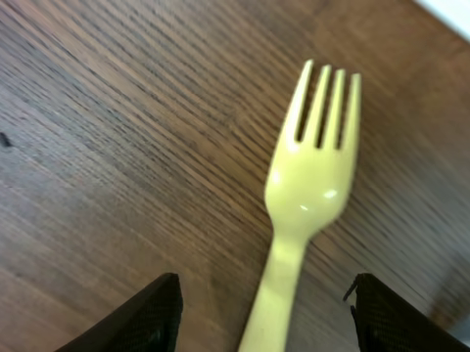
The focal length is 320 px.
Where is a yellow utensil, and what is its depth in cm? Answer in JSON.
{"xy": [310, 172], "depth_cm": 10.3}
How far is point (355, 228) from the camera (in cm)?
11.8
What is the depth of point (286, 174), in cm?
10.4
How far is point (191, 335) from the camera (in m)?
0.13
